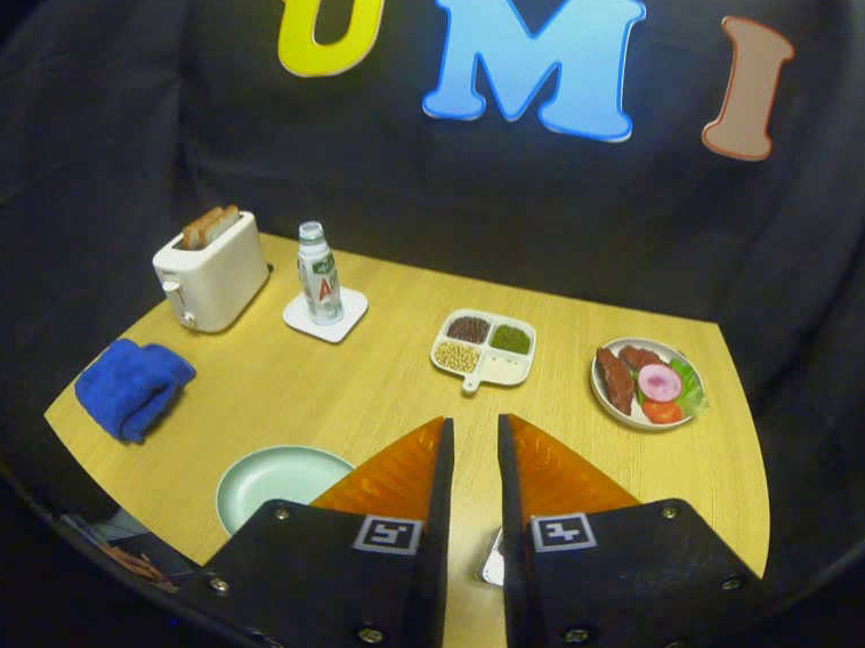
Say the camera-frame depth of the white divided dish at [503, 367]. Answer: 0.538 m
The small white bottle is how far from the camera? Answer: 0.507 m
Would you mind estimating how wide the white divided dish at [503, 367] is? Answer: 0.155 m
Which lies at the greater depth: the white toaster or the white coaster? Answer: the white coaster
